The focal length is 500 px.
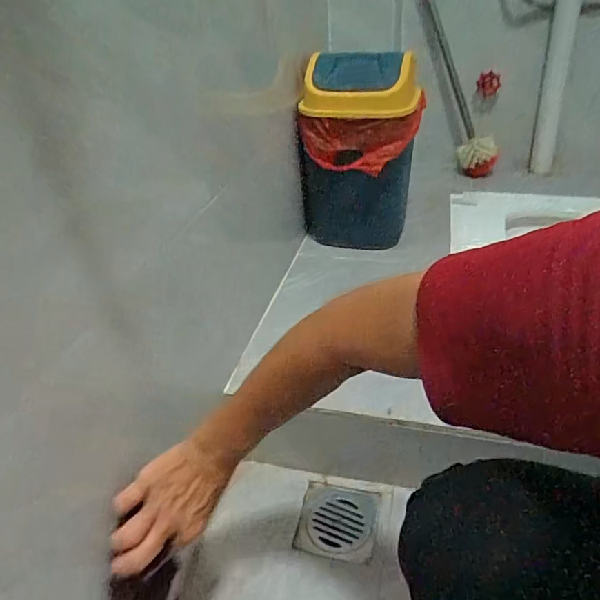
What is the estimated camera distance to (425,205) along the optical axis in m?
1.307

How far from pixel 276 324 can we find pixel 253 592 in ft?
1.386

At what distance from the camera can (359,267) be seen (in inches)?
39.78

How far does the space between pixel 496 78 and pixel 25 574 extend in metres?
1.342

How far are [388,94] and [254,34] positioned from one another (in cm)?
24.5

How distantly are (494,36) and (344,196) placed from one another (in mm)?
584

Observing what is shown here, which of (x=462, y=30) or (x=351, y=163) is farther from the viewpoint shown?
(x=462, y=30)

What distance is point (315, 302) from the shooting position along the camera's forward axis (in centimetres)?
95.1

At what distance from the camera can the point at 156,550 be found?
451 millimetres

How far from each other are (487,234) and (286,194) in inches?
20.07

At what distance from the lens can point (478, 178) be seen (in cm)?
132.0

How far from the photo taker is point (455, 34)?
3.820 ft

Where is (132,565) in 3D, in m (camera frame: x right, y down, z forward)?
(-0.147, 0.232, 0.441)

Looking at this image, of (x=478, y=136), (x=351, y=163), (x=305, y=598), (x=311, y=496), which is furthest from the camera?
(x=478, y=136)

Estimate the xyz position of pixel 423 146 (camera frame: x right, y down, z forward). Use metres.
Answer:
(0.306, -0.381, 1.252)

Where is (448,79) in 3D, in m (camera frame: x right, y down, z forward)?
(0.358, -0.531, 1.213)

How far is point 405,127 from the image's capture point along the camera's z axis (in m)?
0.890

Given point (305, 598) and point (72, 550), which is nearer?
point (72, 550)

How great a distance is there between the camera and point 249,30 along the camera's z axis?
0.747 m

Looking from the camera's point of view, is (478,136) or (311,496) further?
(478,136)

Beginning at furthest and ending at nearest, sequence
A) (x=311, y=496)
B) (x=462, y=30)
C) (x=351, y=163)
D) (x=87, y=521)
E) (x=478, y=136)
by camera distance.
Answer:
(x=478, y=136), (x=462, y=30), (x=351, y=163), (x=311, y=496), (x=87, y=521)

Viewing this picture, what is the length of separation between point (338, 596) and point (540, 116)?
1.170m

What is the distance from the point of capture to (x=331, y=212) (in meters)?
1.045
